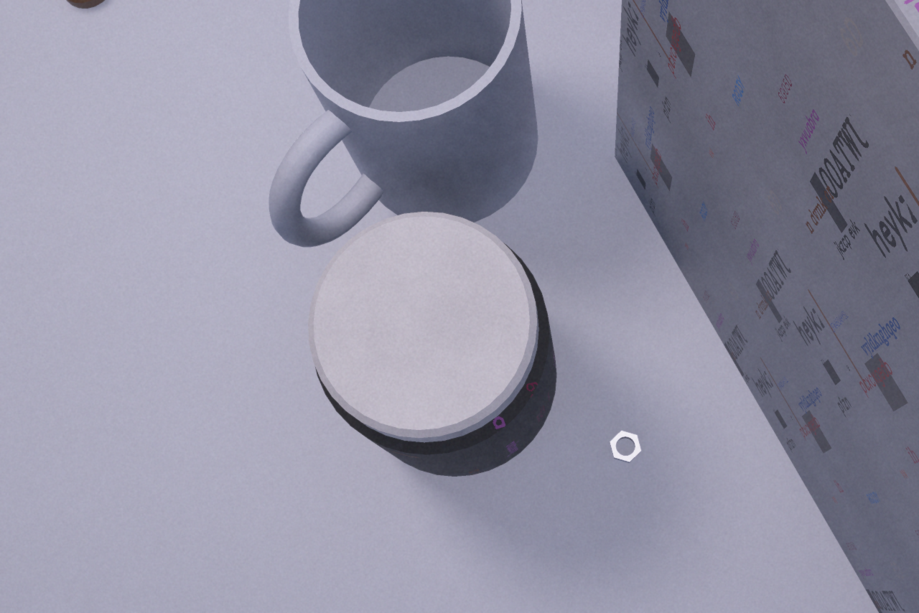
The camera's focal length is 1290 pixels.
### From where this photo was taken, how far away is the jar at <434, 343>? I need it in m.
0.365 m.

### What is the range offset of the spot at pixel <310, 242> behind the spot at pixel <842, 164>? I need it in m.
0.182 m.

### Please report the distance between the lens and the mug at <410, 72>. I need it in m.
0.488 m.

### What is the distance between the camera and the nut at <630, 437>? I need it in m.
0.450 m.

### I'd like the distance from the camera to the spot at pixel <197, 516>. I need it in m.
0.465 m.

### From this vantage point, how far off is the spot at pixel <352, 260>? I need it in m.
0.373 m.

